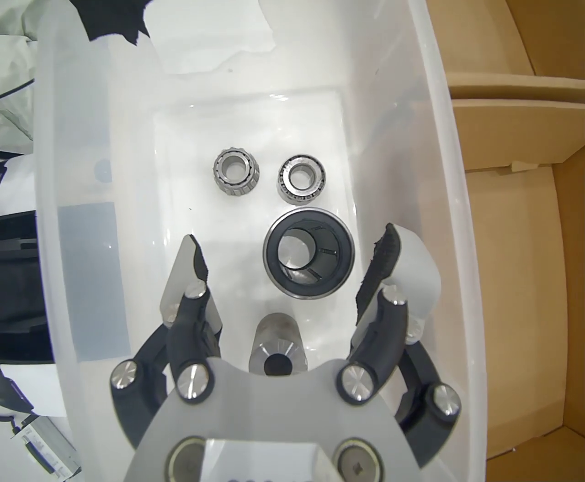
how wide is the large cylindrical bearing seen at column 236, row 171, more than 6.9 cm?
No.
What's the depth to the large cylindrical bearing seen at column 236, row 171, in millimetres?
183 mm.
